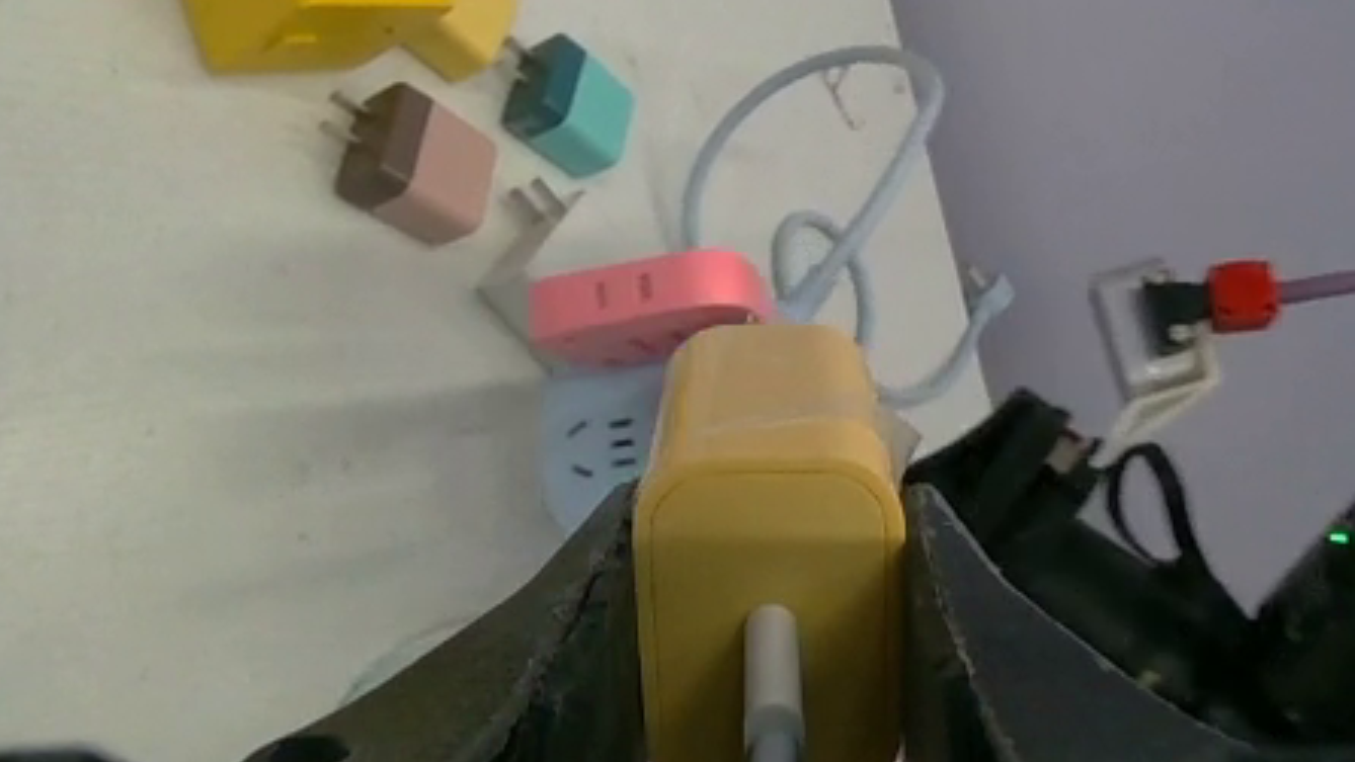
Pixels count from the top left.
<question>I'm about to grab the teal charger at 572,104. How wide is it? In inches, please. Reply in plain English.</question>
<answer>Side to side, the width of the teal charger at 572,104 is about 2 in.</answer>
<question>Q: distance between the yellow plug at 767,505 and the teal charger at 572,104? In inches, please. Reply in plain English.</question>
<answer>A string stretched from the yellow plug at 767,505 to the teal charger at 572,104 would measure 15 in.</answer>
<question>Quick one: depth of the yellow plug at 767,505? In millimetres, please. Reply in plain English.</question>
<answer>The distance from the camera to the yellow plug at 767,505 is 118 mm.</answer>
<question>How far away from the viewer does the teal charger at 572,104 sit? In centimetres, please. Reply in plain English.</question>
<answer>The distance between the lens and the teal charger at 572,104 is 47 cm.</answer>
